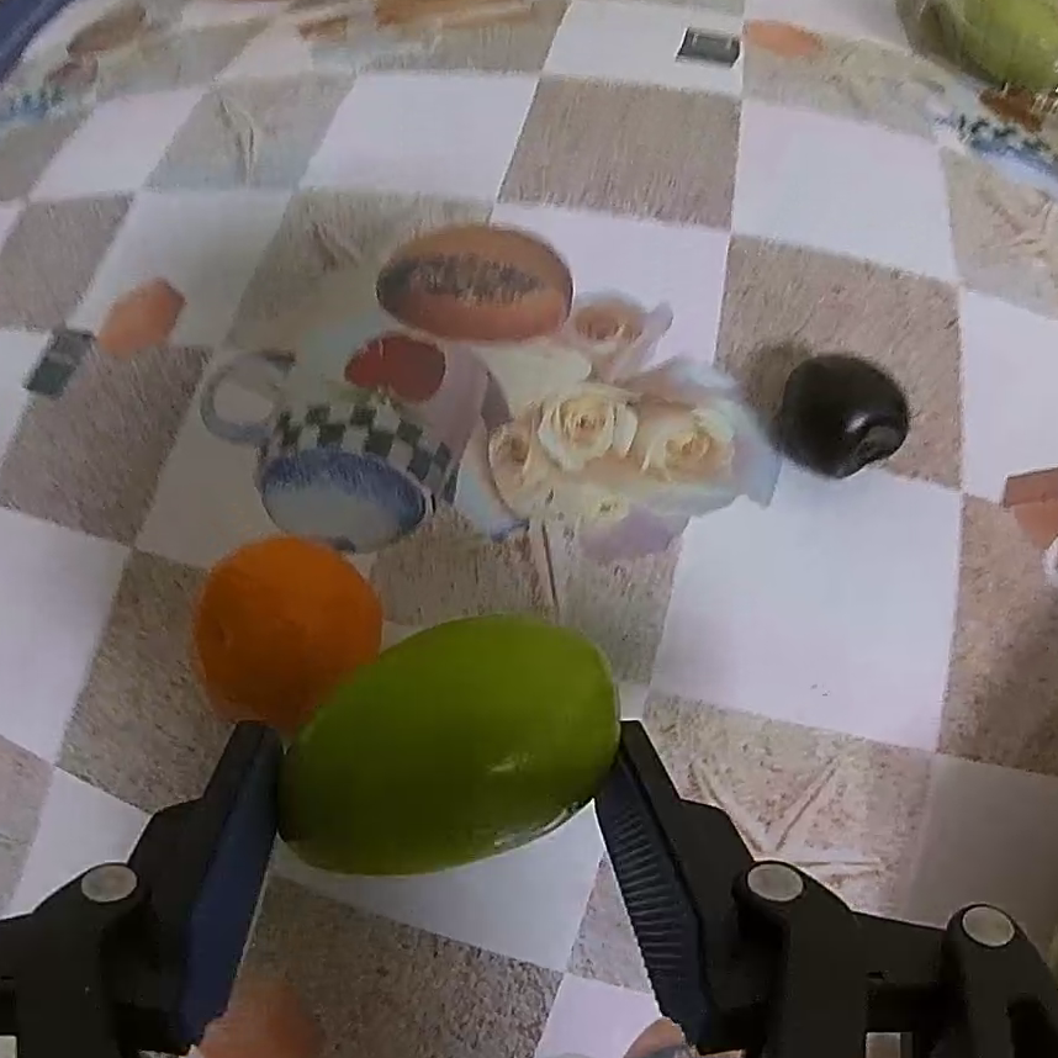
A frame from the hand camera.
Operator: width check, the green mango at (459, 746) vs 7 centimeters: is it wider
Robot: no
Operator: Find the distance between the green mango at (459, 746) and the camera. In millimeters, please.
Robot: Estimated at 96 millimeters.
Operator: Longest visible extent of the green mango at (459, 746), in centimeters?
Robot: Somewhere around 5.0 centimeters.
